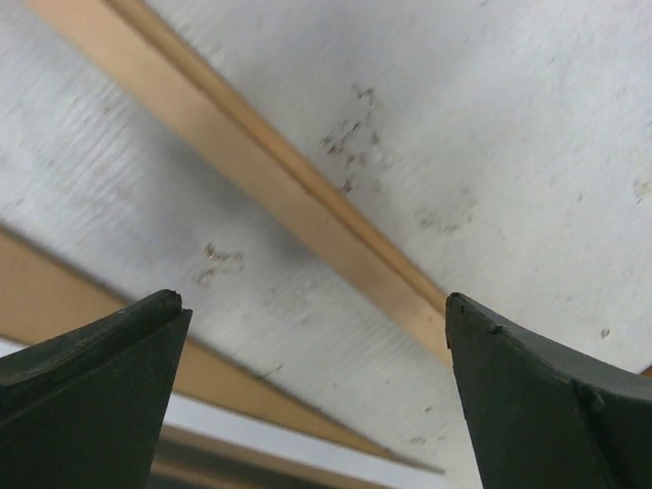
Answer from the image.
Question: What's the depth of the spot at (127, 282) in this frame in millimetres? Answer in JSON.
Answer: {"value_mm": 166}

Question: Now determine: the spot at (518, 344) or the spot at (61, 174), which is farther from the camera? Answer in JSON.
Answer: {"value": "spot at (61, 174)"}

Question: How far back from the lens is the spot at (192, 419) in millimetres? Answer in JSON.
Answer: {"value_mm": 197}

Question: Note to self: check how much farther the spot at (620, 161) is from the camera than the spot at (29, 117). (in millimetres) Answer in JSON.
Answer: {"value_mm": 38}

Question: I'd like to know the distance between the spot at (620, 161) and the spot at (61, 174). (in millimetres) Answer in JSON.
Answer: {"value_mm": 210}

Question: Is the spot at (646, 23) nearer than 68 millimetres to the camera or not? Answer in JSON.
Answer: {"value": false}

